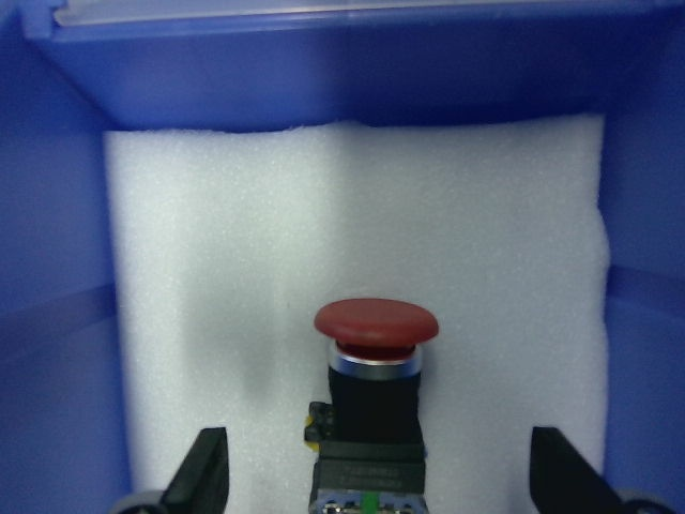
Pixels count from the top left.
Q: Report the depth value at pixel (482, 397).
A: I'd say 17.8 centimetres.
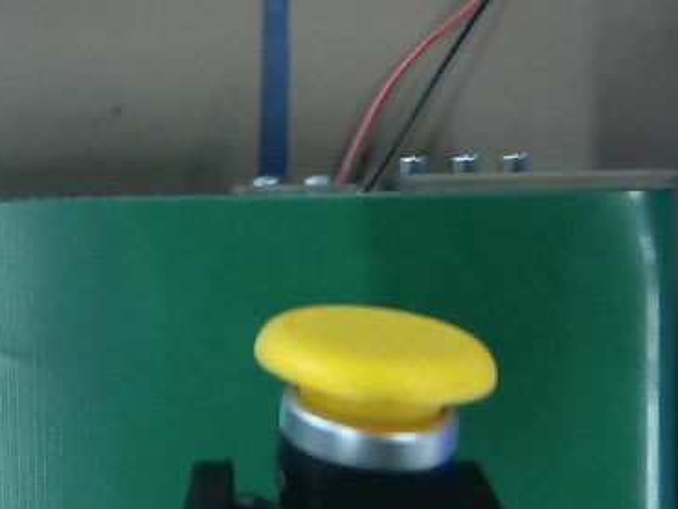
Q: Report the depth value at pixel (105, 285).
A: I'd say 22.6 centimetres.
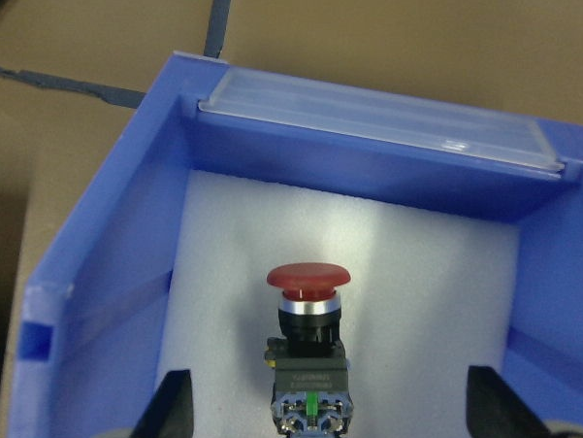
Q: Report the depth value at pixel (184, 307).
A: I'd say 23.1 centimetres.
